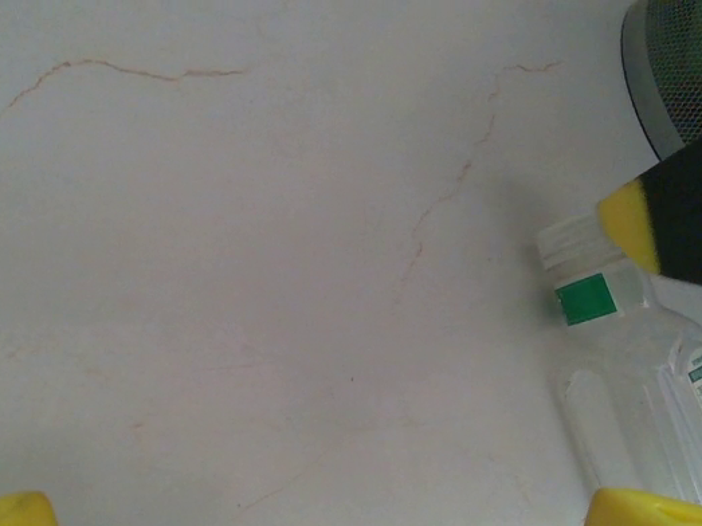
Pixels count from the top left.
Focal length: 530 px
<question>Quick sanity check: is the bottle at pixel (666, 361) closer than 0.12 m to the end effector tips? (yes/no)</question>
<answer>No.</answer>
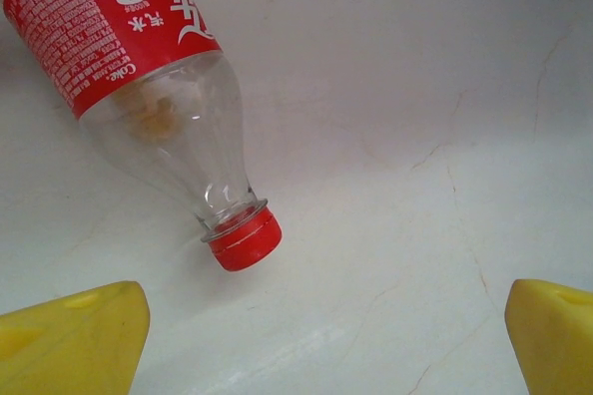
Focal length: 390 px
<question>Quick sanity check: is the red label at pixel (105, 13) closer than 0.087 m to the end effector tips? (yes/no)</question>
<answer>No.</answer>
